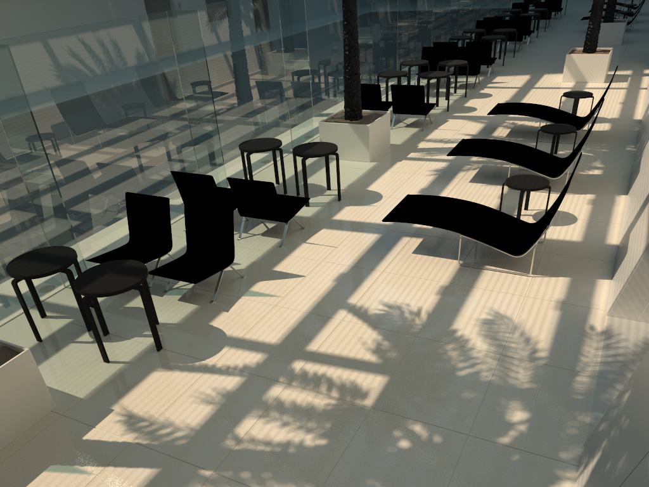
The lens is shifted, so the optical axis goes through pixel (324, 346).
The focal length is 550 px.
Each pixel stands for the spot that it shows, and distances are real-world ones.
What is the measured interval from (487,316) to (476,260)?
123 centimetres

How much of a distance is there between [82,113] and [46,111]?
477 mm

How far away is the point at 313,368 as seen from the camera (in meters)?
5.16

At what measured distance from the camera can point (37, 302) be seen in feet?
20.1

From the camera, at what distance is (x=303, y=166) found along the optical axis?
808 centimetres

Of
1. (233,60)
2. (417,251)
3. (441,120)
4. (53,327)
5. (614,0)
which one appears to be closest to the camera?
(53,327)

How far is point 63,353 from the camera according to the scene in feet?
18.5

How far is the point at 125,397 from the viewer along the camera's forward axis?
16.4ft

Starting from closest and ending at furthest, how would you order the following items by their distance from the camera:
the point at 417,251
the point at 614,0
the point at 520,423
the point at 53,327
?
the point at 520,423 < the point at 53,327 < the point at 417,251 < the point at 614,0

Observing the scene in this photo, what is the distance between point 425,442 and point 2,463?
3365 mm

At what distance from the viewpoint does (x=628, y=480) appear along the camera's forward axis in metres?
2.86

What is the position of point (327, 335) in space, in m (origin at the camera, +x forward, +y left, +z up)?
(5.58, -0.03, 0.11)

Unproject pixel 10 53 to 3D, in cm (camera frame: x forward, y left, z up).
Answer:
(512, 291, 271)

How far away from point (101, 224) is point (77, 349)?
215cm

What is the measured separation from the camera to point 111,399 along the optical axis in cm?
497

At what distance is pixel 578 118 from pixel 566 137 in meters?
0.51

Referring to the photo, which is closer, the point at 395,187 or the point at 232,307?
the point at 232,307

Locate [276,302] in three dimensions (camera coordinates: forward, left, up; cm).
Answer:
(617, 54, 49)

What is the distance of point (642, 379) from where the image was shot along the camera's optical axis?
3381mm

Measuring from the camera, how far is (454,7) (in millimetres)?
17562

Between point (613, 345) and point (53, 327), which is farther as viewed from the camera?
point (53, 327)

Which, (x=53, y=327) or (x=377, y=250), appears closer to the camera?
(x=53, y=327)

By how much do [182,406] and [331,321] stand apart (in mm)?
1800
